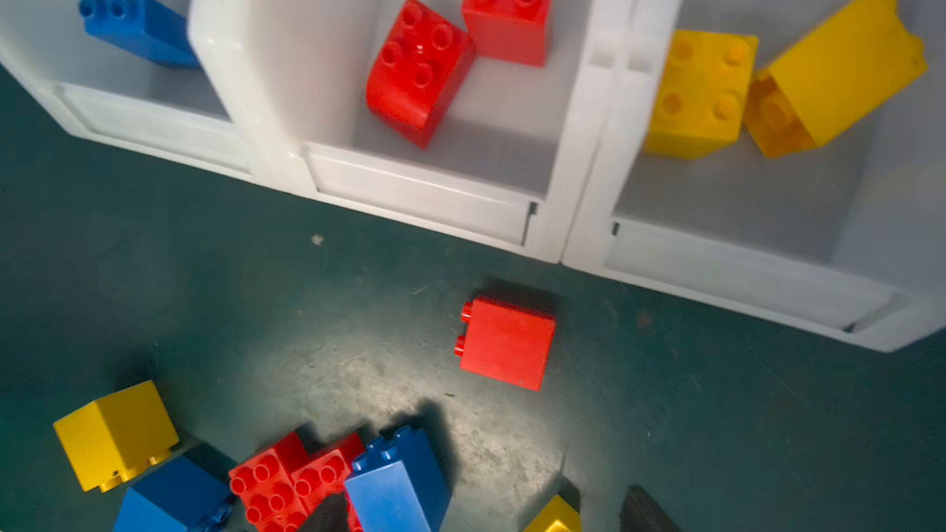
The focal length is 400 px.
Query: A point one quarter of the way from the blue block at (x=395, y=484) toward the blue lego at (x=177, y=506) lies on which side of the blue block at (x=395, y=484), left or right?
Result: left
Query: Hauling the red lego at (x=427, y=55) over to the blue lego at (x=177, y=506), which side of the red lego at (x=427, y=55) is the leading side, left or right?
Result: left
